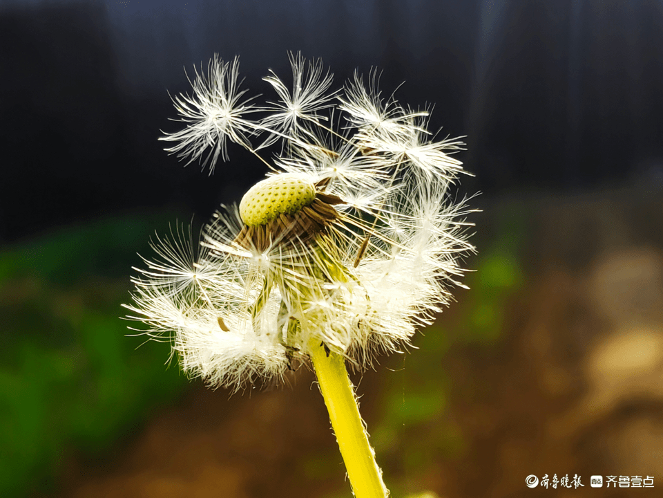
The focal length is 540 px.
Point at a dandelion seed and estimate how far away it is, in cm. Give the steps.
Position in the image: (213, 115)
Endpoints: (188, 163), (235, 58)
Apparent span = √((235 − 188)² + (163 − 58)²) = 115 px
True span ≈ 1.3 cm
Depth = focal length × true span / apparent span = 540 × 1.3 / 115 = 6.1 cm
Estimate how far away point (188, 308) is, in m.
0.060
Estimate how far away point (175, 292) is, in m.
0.061
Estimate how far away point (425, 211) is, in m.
0.058
